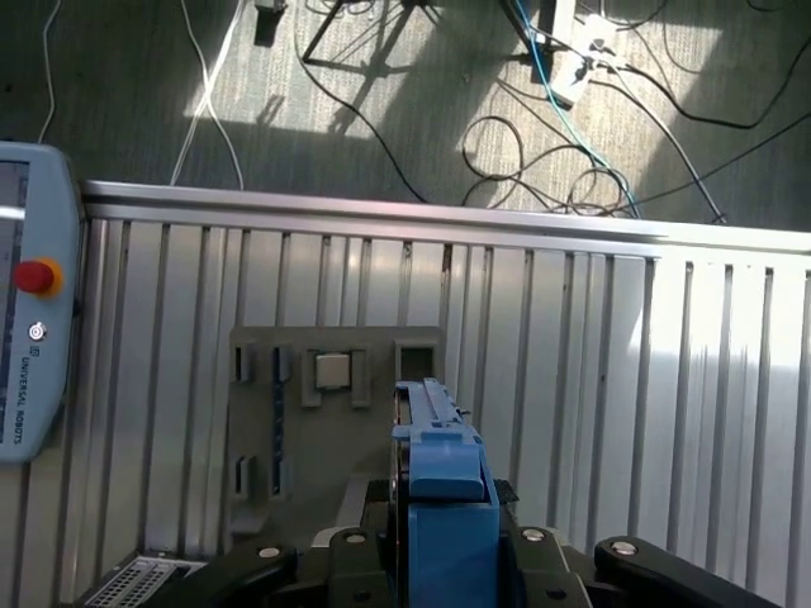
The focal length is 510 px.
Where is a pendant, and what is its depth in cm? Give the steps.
Location: (32, 343)
Edges: (41, 146), (41, 446)
Apparent span = 446 - 146 = 300 px
Actual span ≈ 28.0 cm
Distance = focal length · actual span / apparent span = 510 · 28.0 / 300 = 47.6 cm
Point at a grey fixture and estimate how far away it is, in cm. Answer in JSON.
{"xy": [332, 419], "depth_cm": 48.1}
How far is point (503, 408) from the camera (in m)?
0.492
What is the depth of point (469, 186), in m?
1.347
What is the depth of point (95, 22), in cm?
136.0
